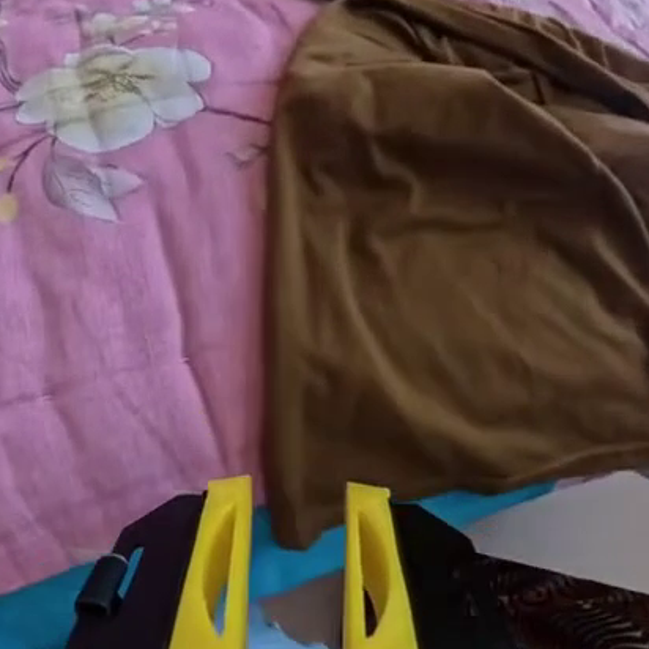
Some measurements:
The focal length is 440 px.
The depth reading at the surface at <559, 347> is 23.4 cm.
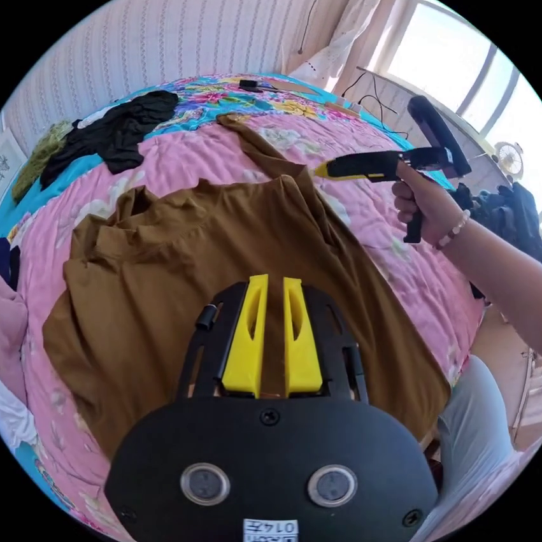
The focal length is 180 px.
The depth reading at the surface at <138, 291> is 19.7 cm.
